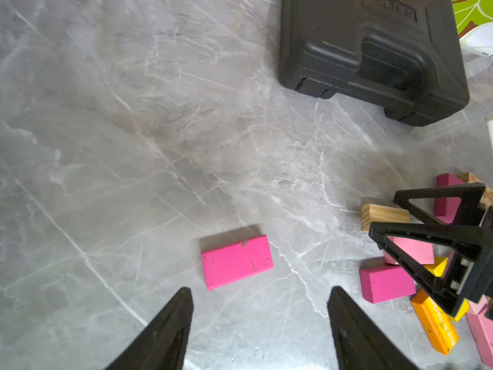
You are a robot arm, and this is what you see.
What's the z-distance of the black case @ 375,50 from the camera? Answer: 23cm.
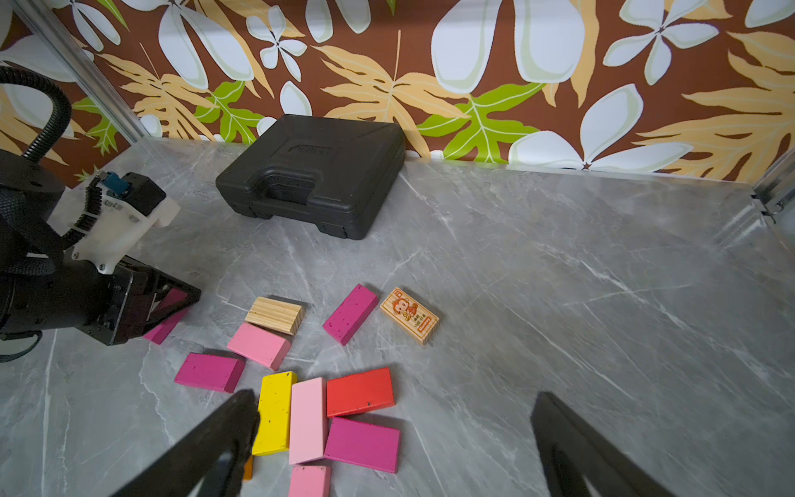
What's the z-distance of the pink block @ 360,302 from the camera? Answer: 31cm.
